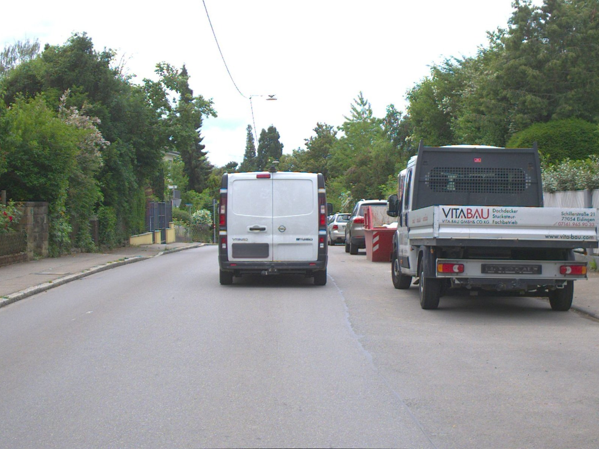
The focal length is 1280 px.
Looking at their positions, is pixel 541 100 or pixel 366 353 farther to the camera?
pixel 541 100

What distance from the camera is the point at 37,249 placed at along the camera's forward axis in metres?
30.2

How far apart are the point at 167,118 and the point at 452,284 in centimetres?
3249

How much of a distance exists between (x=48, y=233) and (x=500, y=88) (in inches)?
490

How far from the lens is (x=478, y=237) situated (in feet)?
51.9

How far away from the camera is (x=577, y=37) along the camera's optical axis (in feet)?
107

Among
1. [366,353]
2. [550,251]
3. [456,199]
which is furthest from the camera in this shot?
[456,199]

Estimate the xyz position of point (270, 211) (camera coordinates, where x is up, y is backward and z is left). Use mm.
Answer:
(212, -20821, 475)

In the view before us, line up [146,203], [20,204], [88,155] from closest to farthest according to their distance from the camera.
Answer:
[20,204], [88,155], [146,203]

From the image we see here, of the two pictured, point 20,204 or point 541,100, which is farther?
point 541,100

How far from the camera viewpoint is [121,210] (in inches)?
1705

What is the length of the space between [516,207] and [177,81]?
3248 cm

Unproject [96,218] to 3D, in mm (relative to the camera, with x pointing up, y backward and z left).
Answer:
(178, -38549, 6107)

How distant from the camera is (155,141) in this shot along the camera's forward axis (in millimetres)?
48035

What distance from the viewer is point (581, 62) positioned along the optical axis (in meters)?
33.0

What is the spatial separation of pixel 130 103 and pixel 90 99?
2.25 m

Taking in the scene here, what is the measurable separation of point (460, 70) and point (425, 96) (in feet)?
16.6

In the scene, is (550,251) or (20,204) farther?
(20,204)

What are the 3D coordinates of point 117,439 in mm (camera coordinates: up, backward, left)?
(-1296, -7779, 1103)

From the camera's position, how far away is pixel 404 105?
171ft

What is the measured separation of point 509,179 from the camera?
19.3 metres

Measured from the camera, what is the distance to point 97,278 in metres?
24.1

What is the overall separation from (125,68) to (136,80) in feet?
2.03
